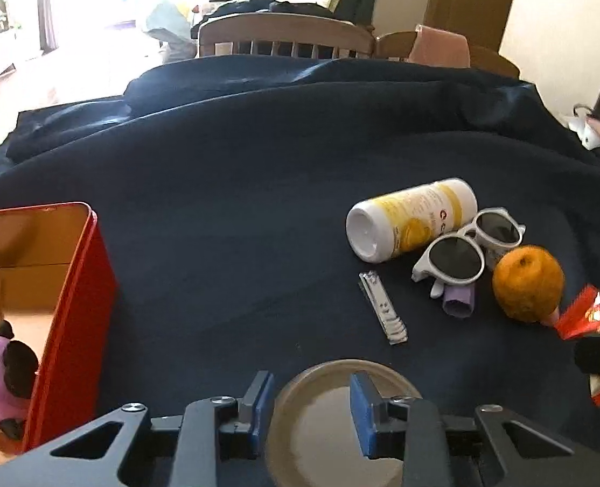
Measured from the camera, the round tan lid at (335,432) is 12.8 cm away.
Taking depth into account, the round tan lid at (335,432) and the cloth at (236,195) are 24.7 cm apart.
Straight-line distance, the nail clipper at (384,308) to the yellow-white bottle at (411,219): 6.7 cm.
